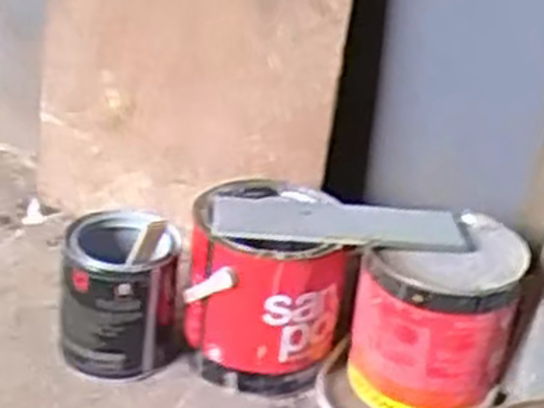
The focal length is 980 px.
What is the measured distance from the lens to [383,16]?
1.240 meters

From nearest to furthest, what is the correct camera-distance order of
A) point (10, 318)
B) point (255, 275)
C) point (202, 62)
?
point (255, 275), point (10, 318), point (202, 62)

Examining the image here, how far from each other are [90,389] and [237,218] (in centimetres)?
20.7

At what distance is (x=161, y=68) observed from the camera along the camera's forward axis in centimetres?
110.1

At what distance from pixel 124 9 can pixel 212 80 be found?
13.0 centimetres

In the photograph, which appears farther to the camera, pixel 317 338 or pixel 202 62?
pixel 202 62

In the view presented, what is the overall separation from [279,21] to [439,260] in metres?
0.311

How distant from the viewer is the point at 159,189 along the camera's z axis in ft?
3.690

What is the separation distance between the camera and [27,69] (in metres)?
1.340

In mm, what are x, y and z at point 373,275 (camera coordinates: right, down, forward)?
(93, 66, 900)

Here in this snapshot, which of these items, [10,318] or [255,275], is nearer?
[255,275]

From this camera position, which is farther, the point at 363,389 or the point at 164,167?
the point at 164,167

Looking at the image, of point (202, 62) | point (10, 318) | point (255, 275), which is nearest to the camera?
point (255, 275)

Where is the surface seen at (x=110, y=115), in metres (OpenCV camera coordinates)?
(-0.182, -0.100, 1.119)

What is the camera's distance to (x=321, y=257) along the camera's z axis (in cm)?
88.9

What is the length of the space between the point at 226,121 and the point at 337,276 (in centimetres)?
29.1

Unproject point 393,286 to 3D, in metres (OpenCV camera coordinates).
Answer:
(0.110, 0.075, 0.887)

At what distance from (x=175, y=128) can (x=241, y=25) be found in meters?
0.145

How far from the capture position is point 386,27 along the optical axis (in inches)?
49.83

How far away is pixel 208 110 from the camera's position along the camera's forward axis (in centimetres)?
112.2

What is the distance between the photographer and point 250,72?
43.12 inches

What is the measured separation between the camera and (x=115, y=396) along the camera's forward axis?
922 mm

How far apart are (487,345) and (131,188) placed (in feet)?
1.514
